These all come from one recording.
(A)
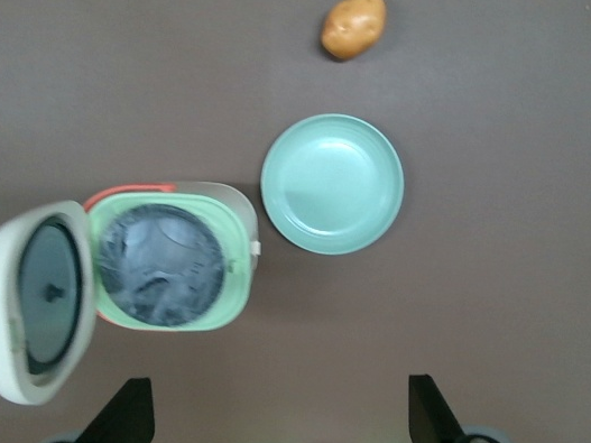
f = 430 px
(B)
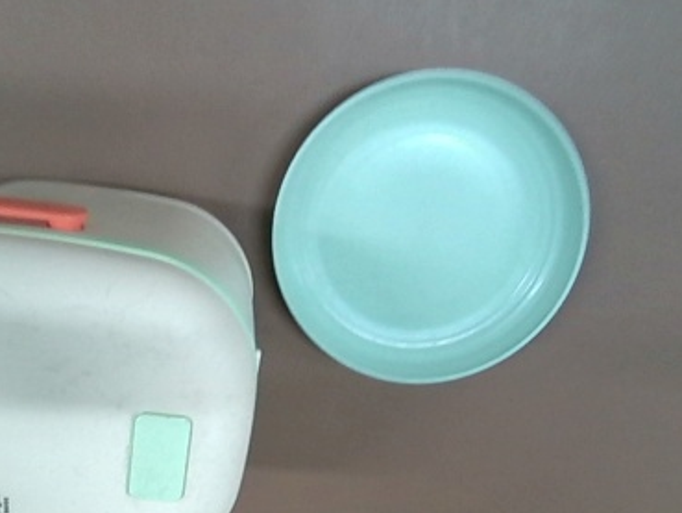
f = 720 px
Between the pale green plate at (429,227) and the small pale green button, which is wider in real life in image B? The pale green plate.
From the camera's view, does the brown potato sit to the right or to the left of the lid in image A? Right.
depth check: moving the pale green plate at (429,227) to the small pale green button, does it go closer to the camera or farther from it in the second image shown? Closer.
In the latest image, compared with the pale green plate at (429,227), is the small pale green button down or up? Down.
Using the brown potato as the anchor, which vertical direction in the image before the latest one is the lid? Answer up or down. Down.
